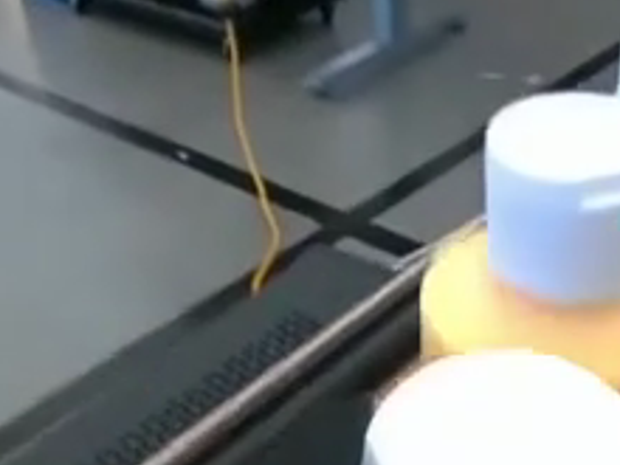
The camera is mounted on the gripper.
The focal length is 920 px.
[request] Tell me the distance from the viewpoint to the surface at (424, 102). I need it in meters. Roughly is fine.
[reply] Estimated at 2.6 metres.
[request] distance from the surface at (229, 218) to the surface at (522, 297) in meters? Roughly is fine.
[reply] Somewhere around 2.0 metres.
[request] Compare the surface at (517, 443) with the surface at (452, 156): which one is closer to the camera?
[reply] The surface at (517, 443) is nearer the lens.
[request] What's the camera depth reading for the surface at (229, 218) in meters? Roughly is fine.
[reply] I'd estimate 2.1 metres.
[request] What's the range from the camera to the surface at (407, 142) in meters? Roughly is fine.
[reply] 2.4 metres.
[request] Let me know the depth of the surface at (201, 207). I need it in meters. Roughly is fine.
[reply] Maybe 2.2 metres.
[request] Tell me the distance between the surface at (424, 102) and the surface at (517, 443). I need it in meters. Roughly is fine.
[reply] Looks like 2.5 metres.
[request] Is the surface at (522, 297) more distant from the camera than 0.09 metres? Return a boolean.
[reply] True
